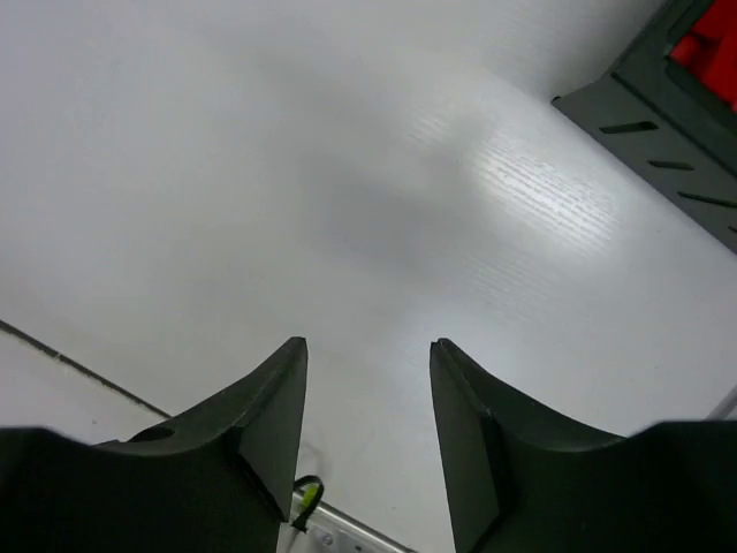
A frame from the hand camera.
**Is pixel (x=370, y=385) in excess of 50 cm from the lens? (yes/no)**
no

**between pixel (x=63, y=316) and pixel (x=35, y=505) which is further from camera**
Of pixel (x=63, y=316) and pixel (x=35, y=505), the one farther from the camera is pixel (x=63, y=316).

**Is pixel (x=340, y=456) or is pixel (x=463, y=489) the farther one from the camera?**
Of pixel (x=340, y=456) and pixel (x=463, y=489), the more distant from the viewpoint is pixel (x=340, y=456).

**Quick one: depth of pixel (x=273, y=189)?**
The scene depth at pixel (x=273, y=189) is 35.2 cm.

**What's the distance to pixel (x=620, y=188) from the camera position?**
The camera is separated from pixel (x=620, y=188) by 31.2 cm.

